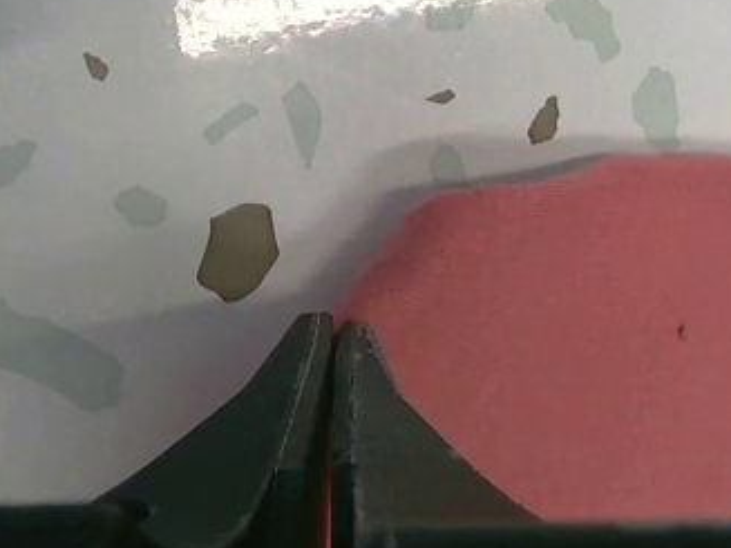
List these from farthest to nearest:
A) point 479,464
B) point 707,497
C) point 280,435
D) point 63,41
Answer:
point 707,497 > point 479,464 > point 63,41 > point 280,435

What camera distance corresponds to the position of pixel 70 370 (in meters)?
0.160

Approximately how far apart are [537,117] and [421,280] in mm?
41

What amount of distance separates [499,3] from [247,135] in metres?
0.056

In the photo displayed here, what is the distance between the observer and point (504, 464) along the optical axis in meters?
0.190

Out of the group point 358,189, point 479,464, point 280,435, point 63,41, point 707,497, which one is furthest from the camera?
point 707,497

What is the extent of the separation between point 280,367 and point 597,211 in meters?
0.094

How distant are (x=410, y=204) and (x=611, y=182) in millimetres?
45

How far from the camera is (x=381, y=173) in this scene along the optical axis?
0.168 m

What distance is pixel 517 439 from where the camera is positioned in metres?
0.189

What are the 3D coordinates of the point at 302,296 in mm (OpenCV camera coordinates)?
(-12, 4, 169)

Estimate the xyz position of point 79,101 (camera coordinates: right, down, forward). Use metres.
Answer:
(-0.049, -0.030, 0.149)

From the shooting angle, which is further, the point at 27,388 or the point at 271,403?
the point at 27,388

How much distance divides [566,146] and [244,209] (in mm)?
68

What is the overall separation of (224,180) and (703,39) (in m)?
0.106

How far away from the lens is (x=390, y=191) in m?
0.169

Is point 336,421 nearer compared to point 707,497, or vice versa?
point 336,421

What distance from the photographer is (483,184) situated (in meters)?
0.175

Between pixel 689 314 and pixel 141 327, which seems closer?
pixel 141 327

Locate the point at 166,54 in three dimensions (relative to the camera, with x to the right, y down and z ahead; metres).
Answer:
(-0.035, -0.039, 0.151)

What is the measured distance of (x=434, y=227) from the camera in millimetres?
173

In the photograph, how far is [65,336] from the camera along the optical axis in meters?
0.158

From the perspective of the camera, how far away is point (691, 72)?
18.3 cm
